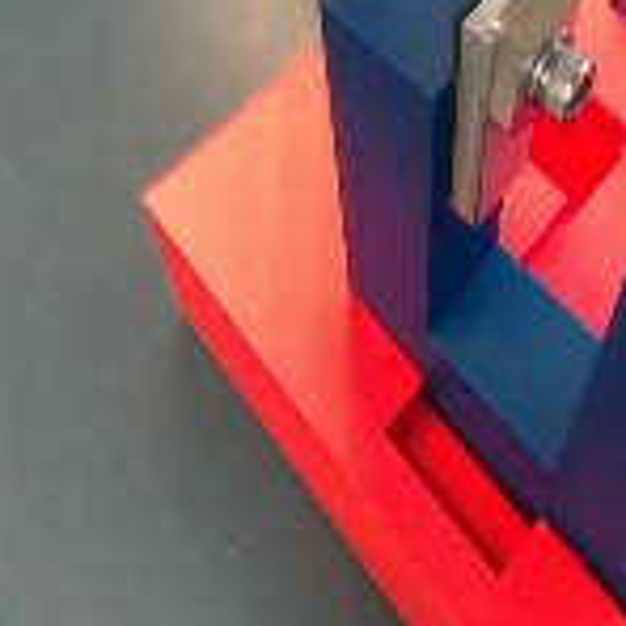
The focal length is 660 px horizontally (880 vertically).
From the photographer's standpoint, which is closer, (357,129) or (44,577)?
(357,129)

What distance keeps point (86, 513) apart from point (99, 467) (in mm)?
12

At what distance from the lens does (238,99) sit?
0.979 ft

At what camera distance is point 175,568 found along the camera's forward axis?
0.22 m

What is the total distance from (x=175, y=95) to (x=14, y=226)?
0.257ft

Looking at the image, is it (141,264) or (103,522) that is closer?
(103,522)

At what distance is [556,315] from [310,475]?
0.09 metres

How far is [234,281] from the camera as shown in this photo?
199 mm

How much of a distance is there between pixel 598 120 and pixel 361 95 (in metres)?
0.12

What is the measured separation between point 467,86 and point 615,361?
48 mm

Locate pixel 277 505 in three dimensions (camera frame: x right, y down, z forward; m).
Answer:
(-0.012, 0.048, 0.229)

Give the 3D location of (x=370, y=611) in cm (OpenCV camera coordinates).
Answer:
(1.9, 7.1, 21.4)

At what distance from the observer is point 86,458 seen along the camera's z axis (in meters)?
0.24

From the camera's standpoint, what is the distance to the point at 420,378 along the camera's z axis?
0.18 m

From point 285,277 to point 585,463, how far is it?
94mm

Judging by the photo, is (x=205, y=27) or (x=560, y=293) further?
(x=205, y=27)

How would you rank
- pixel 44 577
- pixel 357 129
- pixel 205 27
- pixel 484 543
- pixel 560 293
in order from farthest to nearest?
pixel 205 27, pixel 44 577, pixel 560 293, pixel 484 543, pixel 357 129

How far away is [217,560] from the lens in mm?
223

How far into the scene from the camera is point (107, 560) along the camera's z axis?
0.741ft

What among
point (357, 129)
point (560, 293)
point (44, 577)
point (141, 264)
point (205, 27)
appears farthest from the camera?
point (205, 27)

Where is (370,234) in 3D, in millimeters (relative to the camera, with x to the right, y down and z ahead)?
(15, -16, 173)

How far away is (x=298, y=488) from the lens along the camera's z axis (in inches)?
9.06

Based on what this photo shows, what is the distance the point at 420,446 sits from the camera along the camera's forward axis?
0.612ft
